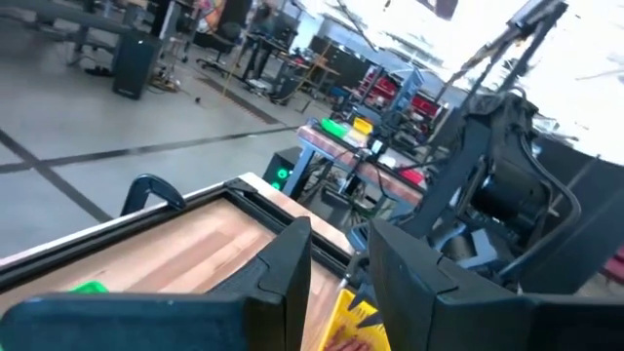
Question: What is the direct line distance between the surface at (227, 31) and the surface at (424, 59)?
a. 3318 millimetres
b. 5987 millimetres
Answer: a

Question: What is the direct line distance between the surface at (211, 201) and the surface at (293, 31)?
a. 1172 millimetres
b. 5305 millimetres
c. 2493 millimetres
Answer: b

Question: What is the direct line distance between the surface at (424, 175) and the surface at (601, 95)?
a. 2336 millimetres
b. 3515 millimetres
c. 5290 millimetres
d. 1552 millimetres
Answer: b

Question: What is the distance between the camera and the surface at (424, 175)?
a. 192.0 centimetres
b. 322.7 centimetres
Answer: a

